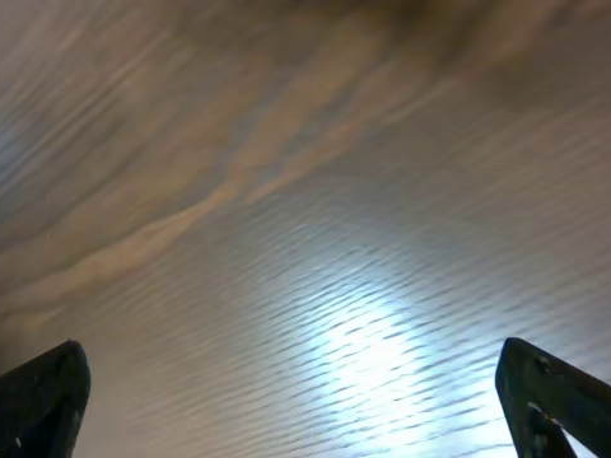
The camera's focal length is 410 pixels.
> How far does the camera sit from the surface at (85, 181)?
21.8cm
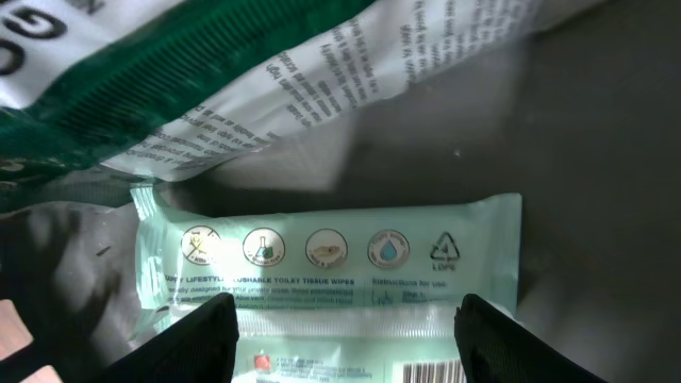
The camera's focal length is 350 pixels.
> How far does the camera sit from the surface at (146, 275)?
11.5cm
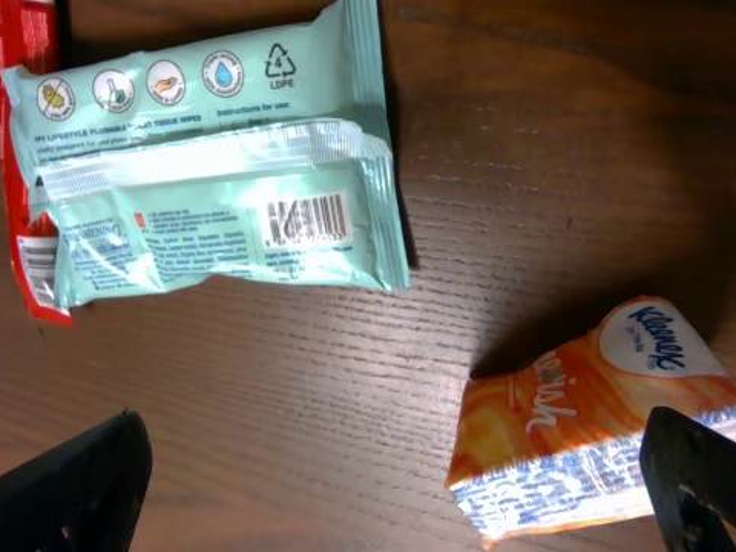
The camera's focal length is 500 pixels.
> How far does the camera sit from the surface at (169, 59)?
14.7cm
